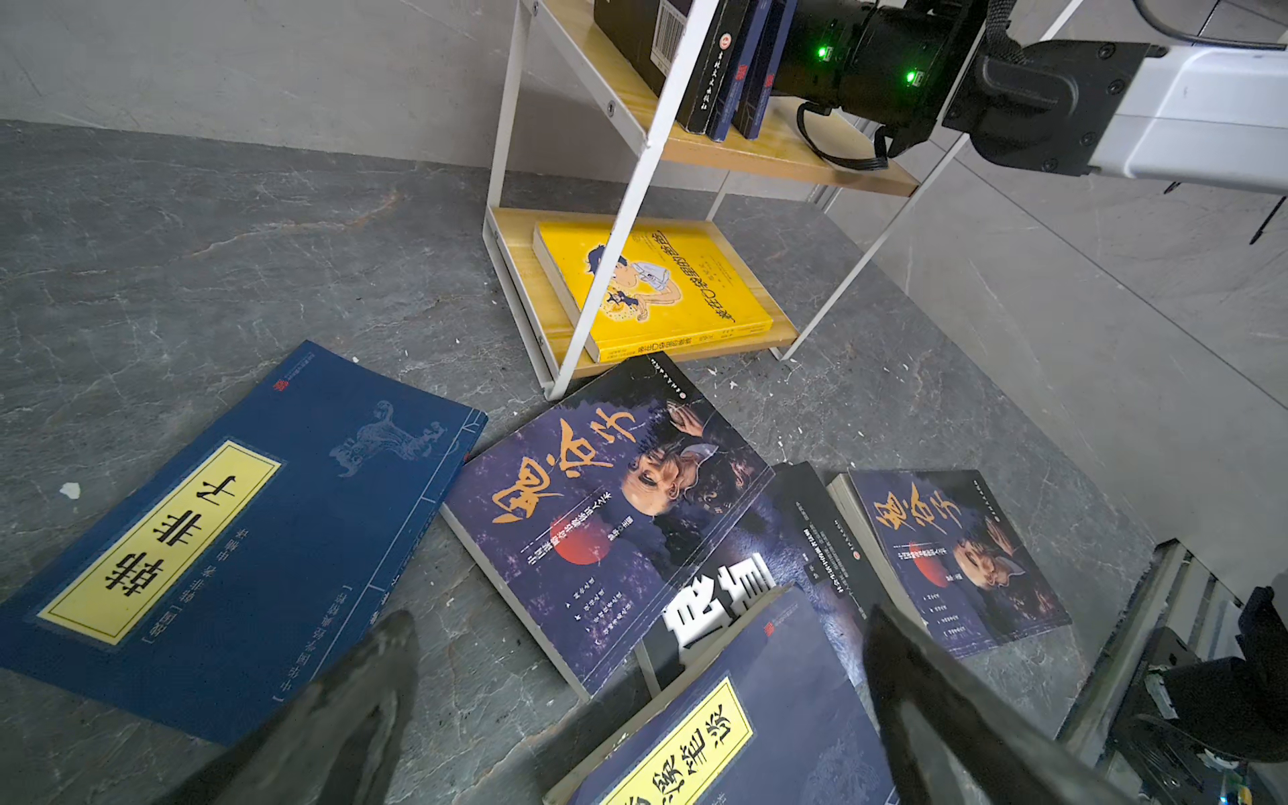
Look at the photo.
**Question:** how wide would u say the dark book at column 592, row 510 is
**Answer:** 145 mm

